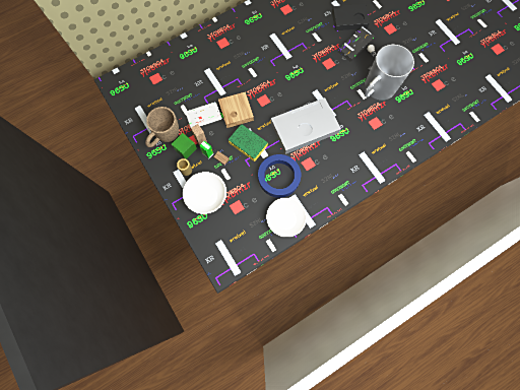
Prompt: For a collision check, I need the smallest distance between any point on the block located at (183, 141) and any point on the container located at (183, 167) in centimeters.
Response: 1.3

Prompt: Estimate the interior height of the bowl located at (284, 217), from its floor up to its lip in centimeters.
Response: 2.6

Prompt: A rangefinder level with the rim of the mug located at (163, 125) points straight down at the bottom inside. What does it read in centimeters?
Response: 6.2

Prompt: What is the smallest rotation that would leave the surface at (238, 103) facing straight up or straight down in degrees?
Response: 0

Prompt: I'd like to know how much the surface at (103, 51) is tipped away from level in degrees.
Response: 90

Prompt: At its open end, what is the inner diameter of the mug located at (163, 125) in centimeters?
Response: 6.4

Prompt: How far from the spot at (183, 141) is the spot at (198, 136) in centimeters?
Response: 4.5

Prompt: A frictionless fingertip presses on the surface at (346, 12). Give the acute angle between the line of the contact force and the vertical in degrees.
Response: 0

